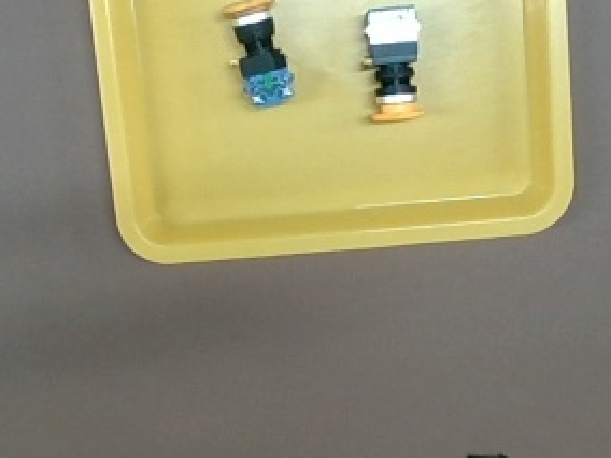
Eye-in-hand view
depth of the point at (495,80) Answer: 61.2 centimetres.
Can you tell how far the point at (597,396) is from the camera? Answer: 66.2 centimetres.
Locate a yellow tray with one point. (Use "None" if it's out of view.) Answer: (528,61)
